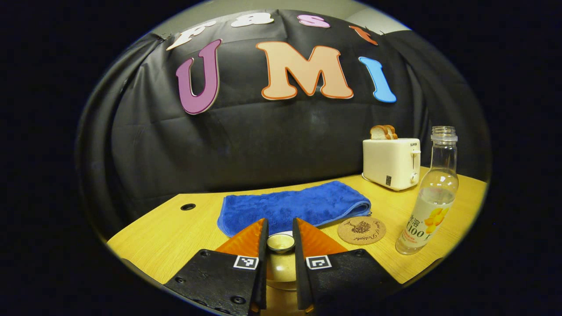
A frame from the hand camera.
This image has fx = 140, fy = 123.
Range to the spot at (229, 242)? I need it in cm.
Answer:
9.4
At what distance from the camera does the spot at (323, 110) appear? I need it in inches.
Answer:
16.9
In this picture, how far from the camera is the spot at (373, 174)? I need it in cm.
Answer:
39.5
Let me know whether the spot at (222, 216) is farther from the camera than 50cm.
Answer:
No
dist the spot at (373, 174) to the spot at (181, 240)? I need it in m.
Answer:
0.564
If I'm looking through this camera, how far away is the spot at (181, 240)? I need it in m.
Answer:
0.179
